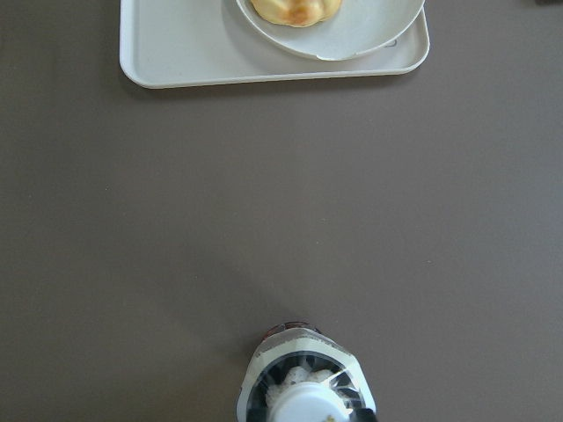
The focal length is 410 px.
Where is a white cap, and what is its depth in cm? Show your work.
Pixel: (308, 406)
Endpoints: (275, 401), (342, 401)
Span in pixels = 342 - 275 = 67 px
Actual span ~ 2.9 cm
Depth = focal length * actual span / span in pixels = 410 * 2.9 / 67 = 17.7 cm
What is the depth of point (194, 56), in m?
0.408
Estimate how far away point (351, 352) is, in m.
0.348
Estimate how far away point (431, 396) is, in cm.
34.0
